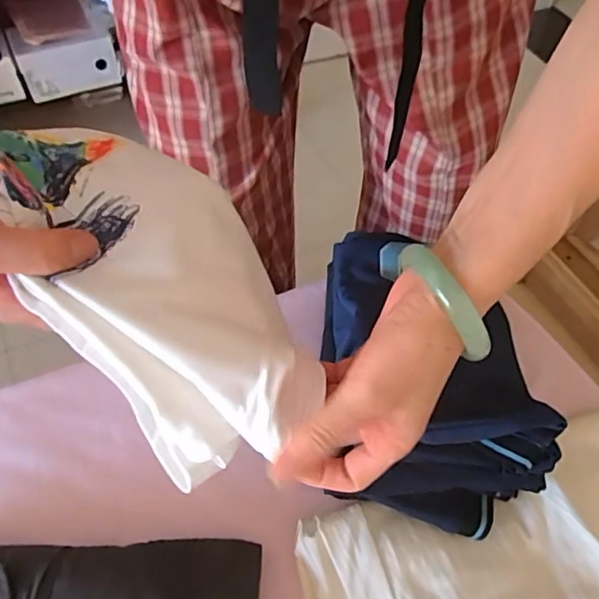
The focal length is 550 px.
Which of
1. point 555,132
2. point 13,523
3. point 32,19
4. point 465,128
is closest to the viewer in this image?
point 555,132

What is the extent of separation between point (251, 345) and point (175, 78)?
0.328 metres

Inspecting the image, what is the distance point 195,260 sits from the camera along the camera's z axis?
12.34 inches

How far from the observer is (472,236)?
0.870ft

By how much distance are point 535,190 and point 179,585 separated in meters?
0.323

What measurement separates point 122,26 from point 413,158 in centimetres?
30.7

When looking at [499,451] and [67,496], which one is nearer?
[499,451]

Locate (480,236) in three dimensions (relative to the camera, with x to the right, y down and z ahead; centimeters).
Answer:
(8.7, -2.9, 26.4)

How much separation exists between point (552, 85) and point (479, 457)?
24.3cm

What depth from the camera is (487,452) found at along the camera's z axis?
381 mm

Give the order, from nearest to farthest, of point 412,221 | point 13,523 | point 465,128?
1. point 13,523
2. point 465,128
3. point 412,221

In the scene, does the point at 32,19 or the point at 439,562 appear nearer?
the point at 439,562

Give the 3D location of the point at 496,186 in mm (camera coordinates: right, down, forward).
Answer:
(96, -53, 272)

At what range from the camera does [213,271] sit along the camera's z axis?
31.7 cm

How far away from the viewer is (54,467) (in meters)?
0.448

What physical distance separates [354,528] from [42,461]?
262mm

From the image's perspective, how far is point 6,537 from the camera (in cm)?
41.0

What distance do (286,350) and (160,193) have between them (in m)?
0.121

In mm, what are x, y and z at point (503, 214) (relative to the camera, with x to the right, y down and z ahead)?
(97, -39, 264)

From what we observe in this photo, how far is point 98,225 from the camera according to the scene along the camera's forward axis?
0.315m

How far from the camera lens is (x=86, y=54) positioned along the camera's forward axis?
1219 mm

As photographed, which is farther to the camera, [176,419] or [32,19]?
[32,19]

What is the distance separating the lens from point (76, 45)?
1194mm
